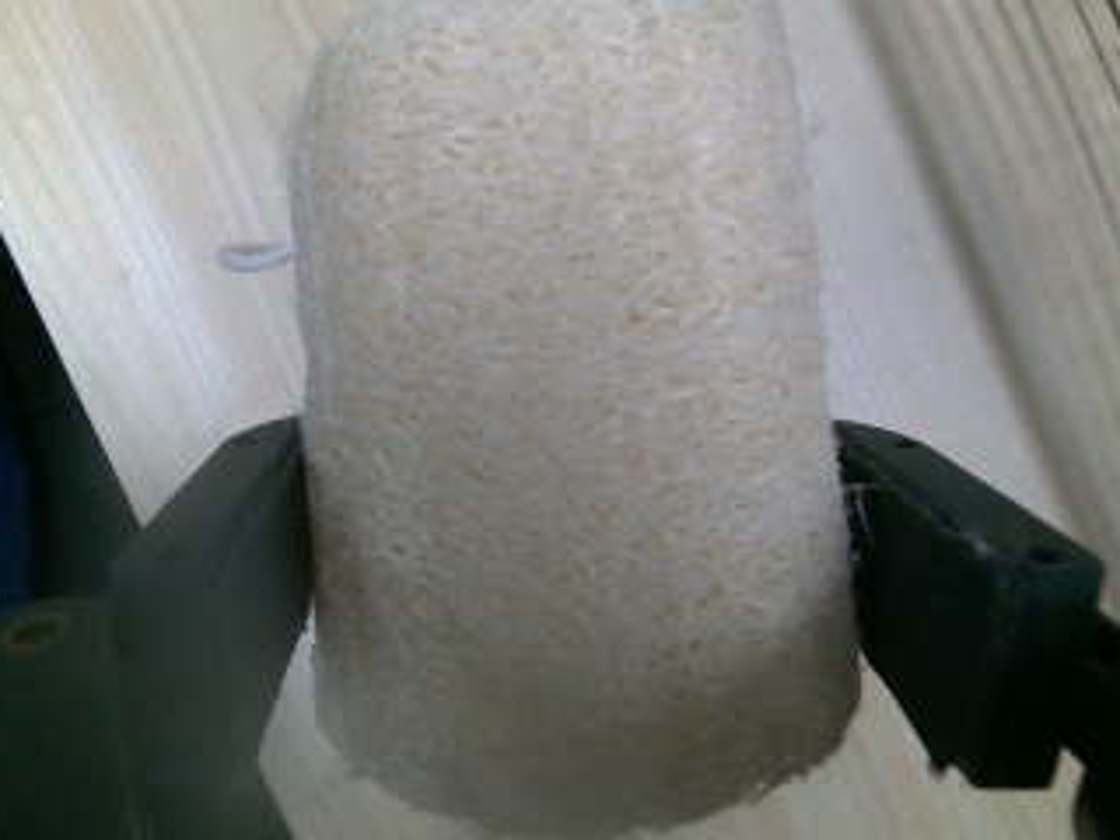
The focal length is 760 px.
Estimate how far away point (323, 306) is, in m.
0.077
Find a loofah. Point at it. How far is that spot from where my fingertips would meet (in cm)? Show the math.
Where the fingertips would meet: at (556, 463), depth ≈ 11.2 cm
Loofah: at (586, 642), depth ≈ 7.2 cm
Ahead = object depth − fingertip depth = 7.2 − 11.2 = -4.0 cm
Right of the fingertips ≈ 0.0 cm
Down from the fingertips ≈ 1.4 cm
Total distance = √(ahead² + right² + down²) = √((-4.0)² + 0.0² + 1.4²) = 4.2 cm
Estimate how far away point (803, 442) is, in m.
0.075
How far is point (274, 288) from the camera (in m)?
0.166
